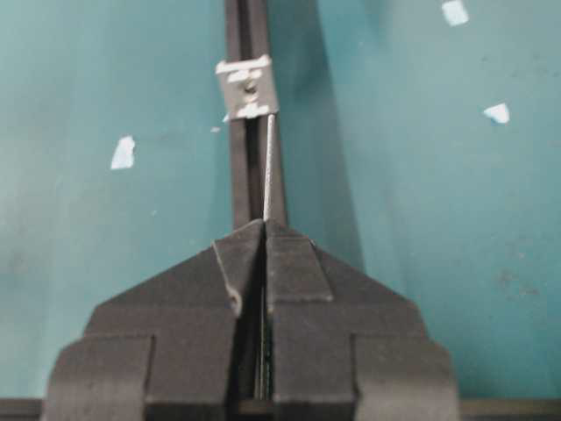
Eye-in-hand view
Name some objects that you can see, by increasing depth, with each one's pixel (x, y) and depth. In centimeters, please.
- silver metal block: [248, 89]; 22.0 cm
- white paper scrap: [499, 113]; 26.6 cm
- metal rail: [246, 21]; 26.9 cm
- white paper scrap: [123, 158]; 27.8 cm

